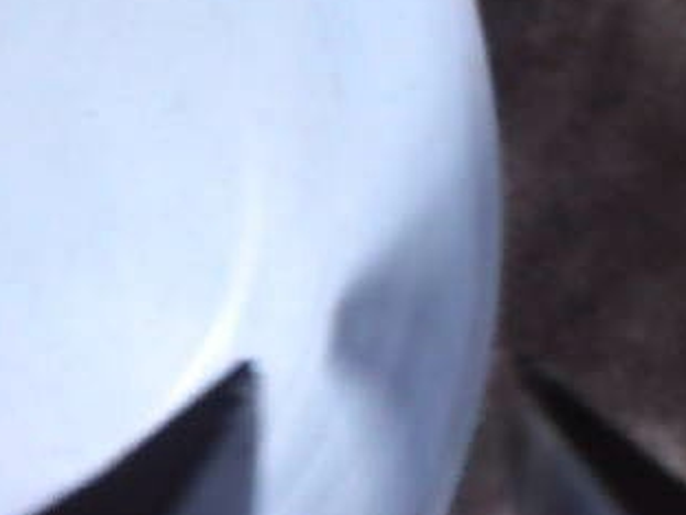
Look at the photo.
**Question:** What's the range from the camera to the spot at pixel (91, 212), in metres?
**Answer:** 0.158 m

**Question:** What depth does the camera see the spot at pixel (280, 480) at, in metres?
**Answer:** 0.146 m

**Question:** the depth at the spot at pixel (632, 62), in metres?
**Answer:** 0.124 m

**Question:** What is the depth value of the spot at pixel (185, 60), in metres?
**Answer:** 0.146 m

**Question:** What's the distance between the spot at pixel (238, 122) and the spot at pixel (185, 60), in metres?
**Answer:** 0.013 m

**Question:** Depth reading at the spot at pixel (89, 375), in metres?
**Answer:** 0.164 m

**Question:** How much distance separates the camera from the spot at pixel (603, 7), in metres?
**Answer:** 0.124 m

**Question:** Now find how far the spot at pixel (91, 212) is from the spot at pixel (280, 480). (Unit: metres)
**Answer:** 0.051 m

